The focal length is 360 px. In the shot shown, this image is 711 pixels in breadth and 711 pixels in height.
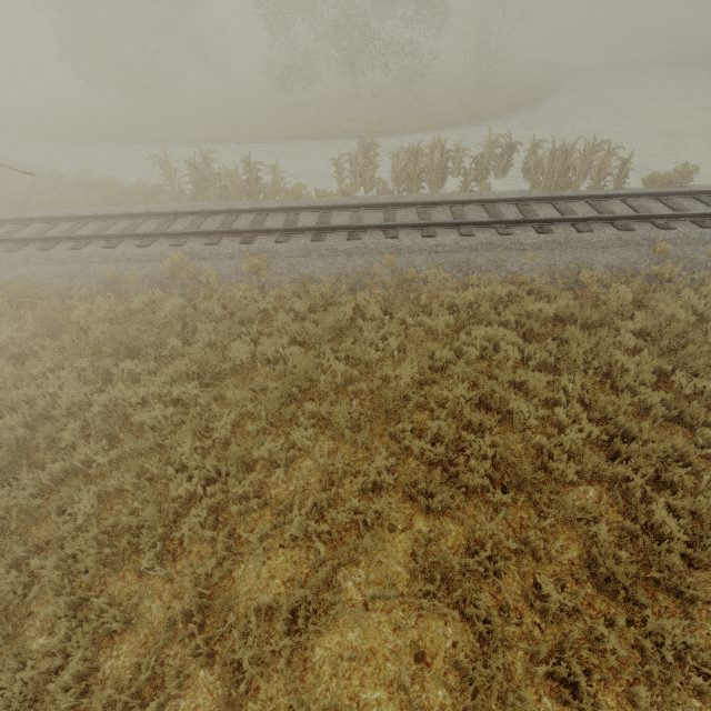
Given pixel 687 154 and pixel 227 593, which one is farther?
pixel 687 154

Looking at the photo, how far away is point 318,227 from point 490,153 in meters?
8.76

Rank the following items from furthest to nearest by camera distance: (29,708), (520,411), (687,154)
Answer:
1. (687,154)
2. (520,411)
3. (29,708)

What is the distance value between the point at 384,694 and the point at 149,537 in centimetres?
327

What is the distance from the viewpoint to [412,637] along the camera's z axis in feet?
12.8

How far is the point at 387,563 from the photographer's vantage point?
4.38 metres

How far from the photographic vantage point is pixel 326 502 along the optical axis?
480 cm

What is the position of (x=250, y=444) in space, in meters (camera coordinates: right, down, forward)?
(-1.56, 1.33, 5.29)

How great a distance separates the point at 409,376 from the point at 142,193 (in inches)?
565

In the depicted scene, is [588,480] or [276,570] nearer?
[276,570]

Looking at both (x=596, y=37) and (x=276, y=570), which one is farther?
(x=596, y=37)

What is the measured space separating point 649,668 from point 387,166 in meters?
18.4

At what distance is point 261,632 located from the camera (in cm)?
379

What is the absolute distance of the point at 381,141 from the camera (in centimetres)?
2025

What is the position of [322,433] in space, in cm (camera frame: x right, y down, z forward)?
(-55, 131, 593)

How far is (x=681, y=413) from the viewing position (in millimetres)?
5566

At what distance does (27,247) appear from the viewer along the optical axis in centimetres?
1041

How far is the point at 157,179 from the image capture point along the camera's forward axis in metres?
17.5

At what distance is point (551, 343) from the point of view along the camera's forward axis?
6656 mm

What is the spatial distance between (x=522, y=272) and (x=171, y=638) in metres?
9.00

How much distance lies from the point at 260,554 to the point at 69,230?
1200 cm

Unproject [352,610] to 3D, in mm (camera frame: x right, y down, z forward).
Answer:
(-30, 2793, 3895)

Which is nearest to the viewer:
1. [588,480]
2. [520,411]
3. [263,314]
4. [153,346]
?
[588,480]
